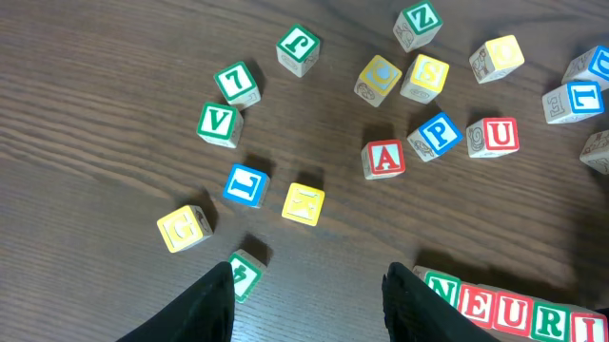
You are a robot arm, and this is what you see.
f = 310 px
(1) What's the move from fingertips to the pale wooden cube at (498, 58), per gripper axis?
Solution: It needs 17.6 cm to the right, 4.2 cm up and 22.9 cm forward.
(2) how far in front of the tool tip is the yellow-faced cube at (185, 228), along the approach
Solution: Looks like 13.6 cm.
(3) Is the yellow-faced cube at (185, 228) positioned to the left or right of the gripper in this frame?
Solution: Left.
